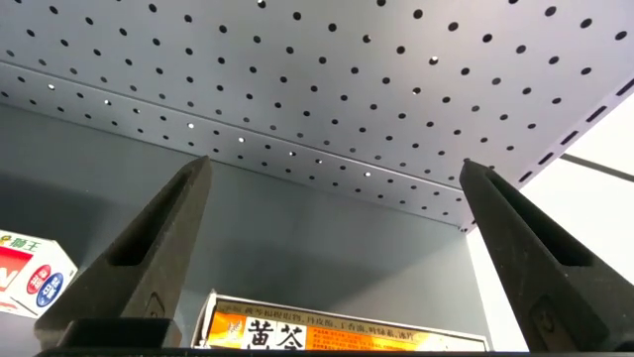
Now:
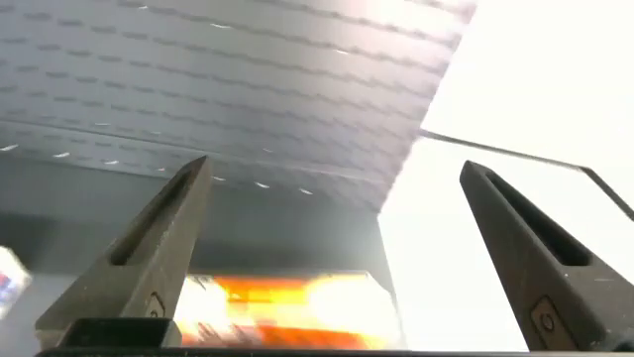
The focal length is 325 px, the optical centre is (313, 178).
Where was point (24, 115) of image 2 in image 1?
[85, 75]
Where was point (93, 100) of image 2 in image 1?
[166, 67]
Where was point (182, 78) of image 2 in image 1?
[281, 54]
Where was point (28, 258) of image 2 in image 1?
[81, 248]
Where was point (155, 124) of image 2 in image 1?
[233, 104]
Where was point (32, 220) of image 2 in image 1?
[85, 201]
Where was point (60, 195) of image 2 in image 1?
[117, 173]
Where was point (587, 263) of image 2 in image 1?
on the gripper
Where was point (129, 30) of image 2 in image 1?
out of view
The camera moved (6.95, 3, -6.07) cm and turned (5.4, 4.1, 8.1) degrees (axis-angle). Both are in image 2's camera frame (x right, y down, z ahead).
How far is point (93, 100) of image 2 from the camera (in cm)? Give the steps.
Same point in image 1: (166, 67)
Lens distortion: small
Corrected for the turn = (166, 67) rotated by (-5.4, -4.1, -8.1) degrees = (129, 120)
Disparity in x = 129 - 93 = 36 px
Pixels from centre = 129 - 313 = -184 px
Depth = (focal length × move right - pixels from centre × move ahead) / disparity = (325 × 6.95 - (-184) × (-6.07)) / 36 = (2258.75 - 1116.88) / 36 = 1141.87 / 36 = 31.7 cm
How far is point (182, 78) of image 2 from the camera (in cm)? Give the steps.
Same point in image 1: (281, 54)
Lens distortion: small
Corrected for the turn = (281, 54) rotated by (-5.4, -4.1, -8.1) degrees = (244, 94)
Disparity in x = 244 - 182 = 62 px
Pixels from centre = 244 - 313 = -69 px
Depth = (focal length × move right - pixels from centre × move ahead) / disparity = (325 × 6.95 - (-69) × (-6.07)) / 62 = (2258.75 - 418.83) / 62 = 1839.92 / 62 = 29.7 cm
